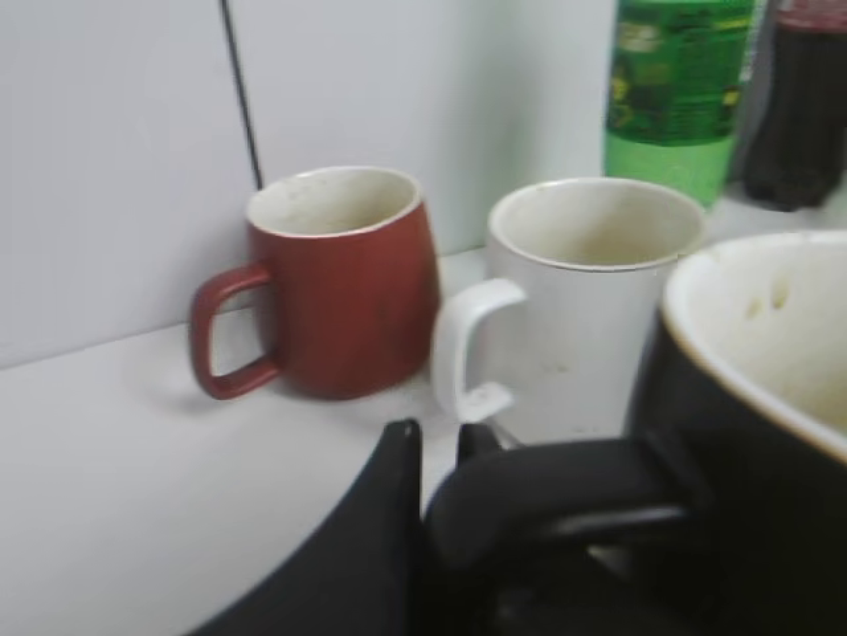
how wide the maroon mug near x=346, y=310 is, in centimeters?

The maroon mug near x=346, y=310: about 10.0 centimeters.

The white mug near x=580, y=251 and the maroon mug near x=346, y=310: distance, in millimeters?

Estimated: 107 millimeters.

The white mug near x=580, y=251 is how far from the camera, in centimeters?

28.9 centimeters.

